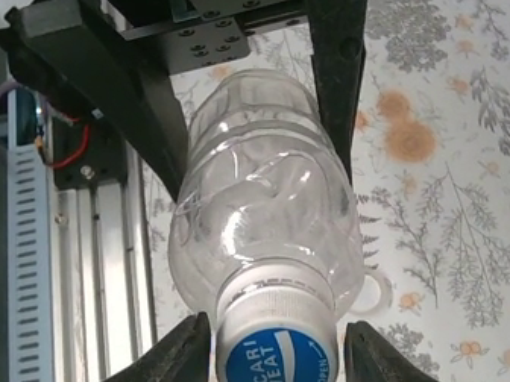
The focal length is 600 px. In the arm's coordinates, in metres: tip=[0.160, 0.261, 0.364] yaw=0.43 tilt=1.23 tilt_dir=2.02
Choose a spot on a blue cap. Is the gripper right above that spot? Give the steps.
Blue cap: pixel (277, 358)
Where the gripper would land: (275, 332)
Error right in the image ~ 0.001 m
Error up in the image ~ -0.008 m
Image right, in the arm's axes = (cos(yaw), sin(yaw)) = (cos(0.43), sin(0.43)) = (0.909, 0.417)
Image up, in the arm's axes = (-sin(yaw), cos(yaw)) = (-0.417, 0.909)
Move = error right * image right + error up * image up = 0.001 * (0.909, 0.417) + (-0.008) * (-0.417, 0.909) = (0.004, -0.007) m
New position = tip + move = (0.160, 0.261) + (0.004, -0.007) = (0.164, 0.254) m
Distance to move = sqrt(0.004**2 + (-0.007)**2) = 0.008 m
Lined up (within 0.02 m)? 0.008 < 0.02, so yes
